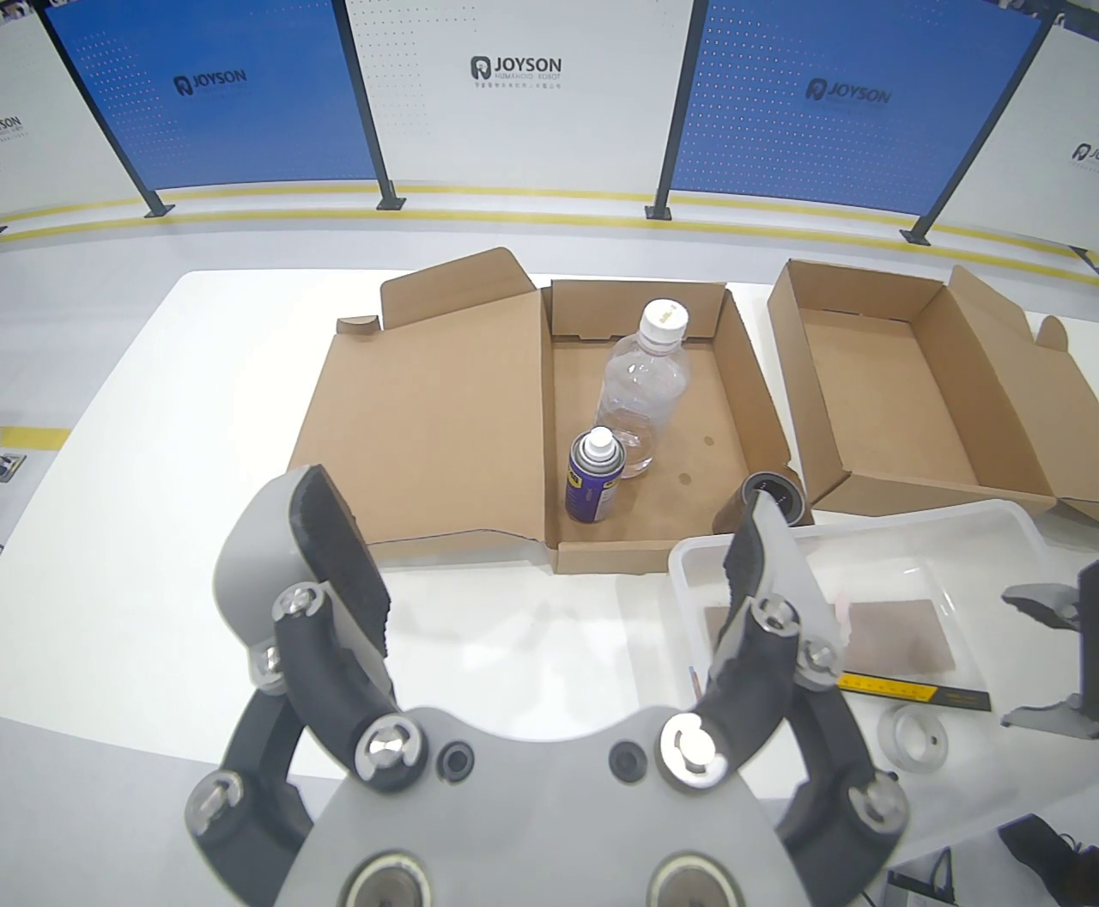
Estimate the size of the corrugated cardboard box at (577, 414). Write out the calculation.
Actual span: about 49.8 cm
Edges: (314, 394), (780, 430)
Span in pixels = sqrt((780 - 314)^2 + (430 - 394)^2) = 467 px
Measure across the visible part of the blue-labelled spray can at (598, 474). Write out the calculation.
Actual span: about 4.2 cm
Edges: (567, 470), (619, 478)
Span in pixels = sqrt((619 - 567)^2 + (478 - 470)^2) = 53 px
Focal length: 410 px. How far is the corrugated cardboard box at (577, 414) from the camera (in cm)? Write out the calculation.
Distance from the camera = focal length * actual span / span in pixels = 410 * 49.8 / 467 = 43.7 cm
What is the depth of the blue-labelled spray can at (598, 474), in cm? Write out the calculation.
Distance from the camera = focal length * actual span / span in pixels = 410 * 4.2 / 53 = 32.5 cm
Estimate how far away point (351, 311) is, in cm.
54.9
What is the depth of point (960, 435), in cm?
44.4
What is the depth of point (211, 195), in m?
2.294
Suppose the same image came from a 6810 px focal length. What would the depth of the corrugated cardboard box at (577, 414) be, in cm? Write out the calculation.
Distance from the camera = focal length * actual span / span in pixels = 6810 * 49.8 / 467 = 726.2 cm
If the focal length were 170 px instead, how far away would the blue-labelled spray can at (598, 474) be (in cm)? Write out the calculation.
Distance from the camera = focal length * actual span / span in pixels = 170 * 4.2 / 53 = 13.5 cm
